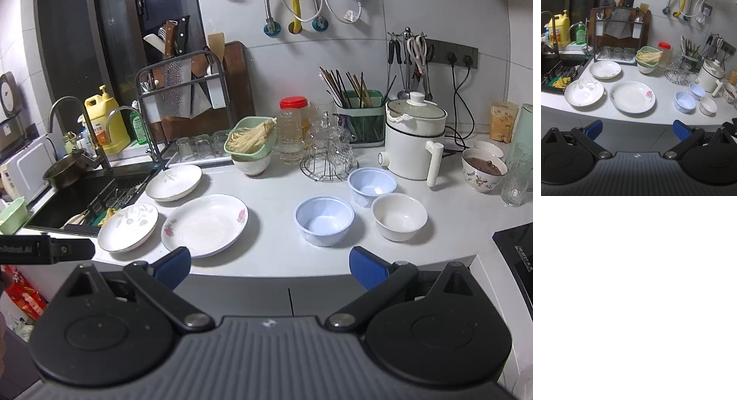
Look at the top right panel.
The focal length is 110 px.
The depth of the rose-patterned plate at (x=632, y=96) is 522mm.
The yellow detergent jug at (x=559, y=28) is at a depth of 604mm.
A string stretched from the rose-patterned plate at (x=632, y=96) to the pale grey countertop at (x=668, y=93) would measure 204mm.
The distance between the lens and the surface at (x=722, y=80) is 921mm.
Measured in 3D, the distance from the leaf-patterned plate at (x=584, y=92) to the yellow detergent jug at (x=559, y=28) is 655mm.
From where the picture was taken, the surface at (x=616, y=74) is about 575mm away.
